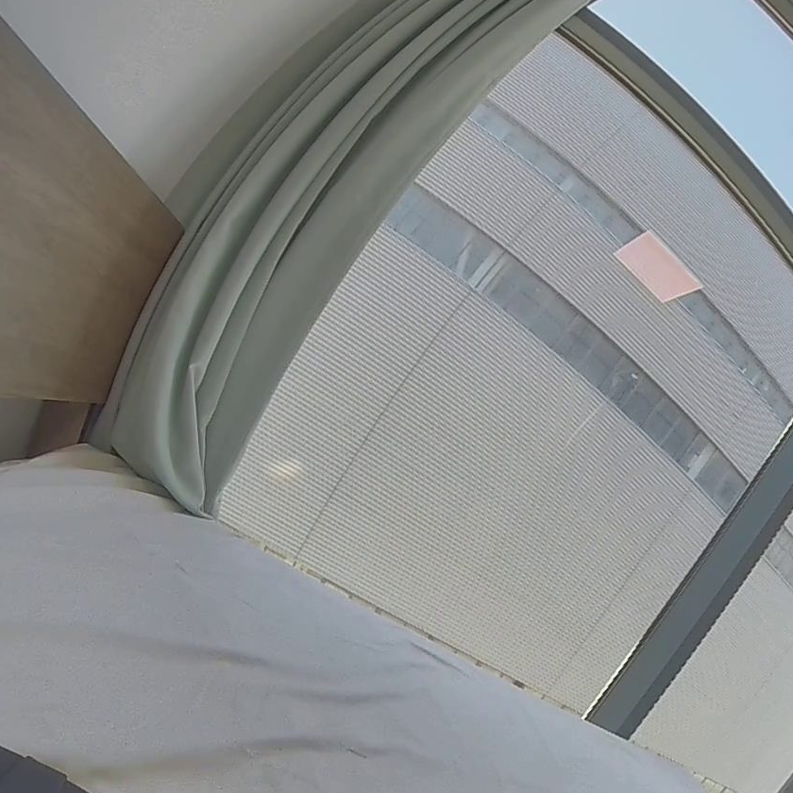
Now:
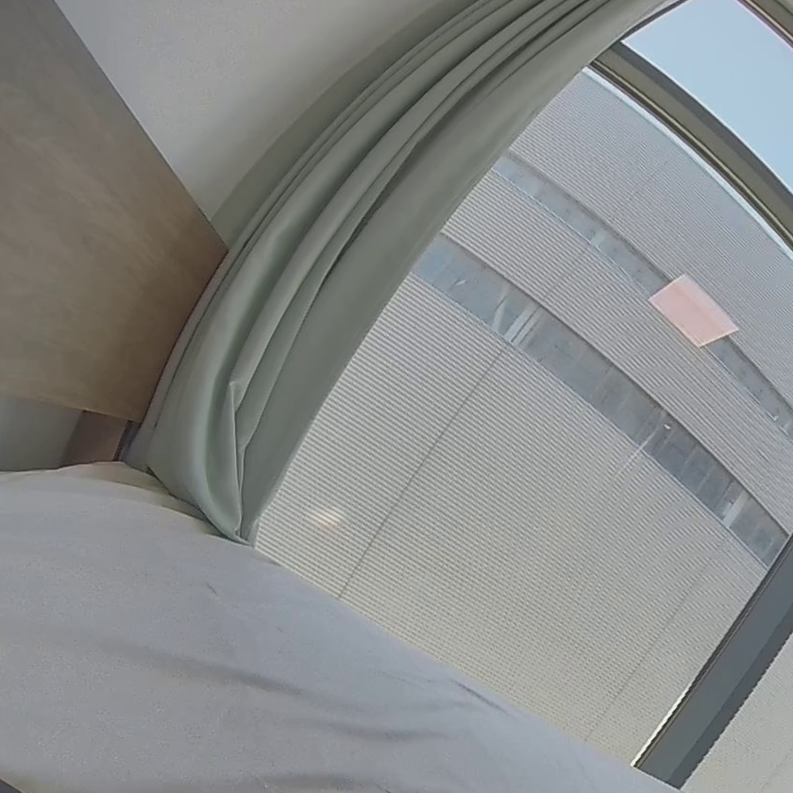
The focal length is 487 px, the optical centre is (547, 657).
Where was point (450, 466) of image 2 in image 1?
[408, 431]
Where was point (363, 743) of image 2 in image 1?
[330, 705]
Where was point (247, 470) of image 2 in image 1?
[209, 446]
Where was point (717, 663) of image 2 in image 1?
[669, 615]
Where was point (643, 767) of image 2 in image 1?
[594, 716]
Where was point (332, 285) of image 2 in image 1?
[287, 261]
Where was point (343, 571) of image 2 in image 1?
[307, 536]
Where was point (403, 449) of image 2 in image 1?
[361, 416]
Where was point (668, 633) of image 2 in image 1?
[622, 587]
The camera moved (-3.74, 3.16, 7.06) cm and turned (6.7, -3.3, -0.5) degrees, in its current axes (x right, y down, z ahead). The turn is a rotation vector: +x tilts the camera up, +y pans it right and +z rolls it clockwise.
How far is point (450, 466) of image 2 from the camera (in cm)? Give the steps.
In image 1: (408, 431)
Lens distortion: too large to triangulate
Estimated depth ≈ 104.9 cm
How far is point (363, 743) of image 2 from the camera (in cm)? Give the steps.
In image 1: (330, 705)
Lens distortion: too large to triangulate
Estimated depth ≈ 52.2 cm
